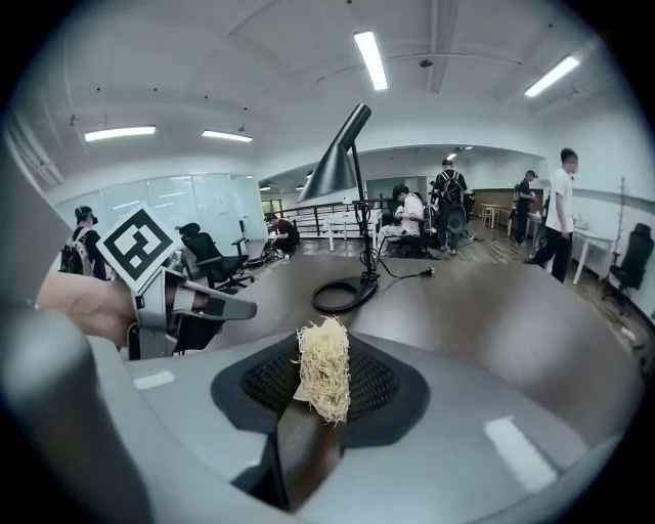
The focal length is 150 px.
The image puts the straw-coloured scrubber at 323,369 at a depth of 0.08 m.
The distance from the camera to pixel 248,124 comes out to 3.09 m.
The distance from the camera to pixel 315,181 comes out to 0.33 m.
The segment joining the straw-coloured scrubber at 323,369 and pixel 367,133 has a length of 4.02 m.
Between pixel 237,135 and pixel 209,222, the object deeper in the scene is pixel 209,222.
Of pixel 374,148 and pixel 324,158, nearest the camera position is pixel 324,158.
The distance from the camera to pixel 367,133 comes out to 2.82 m.
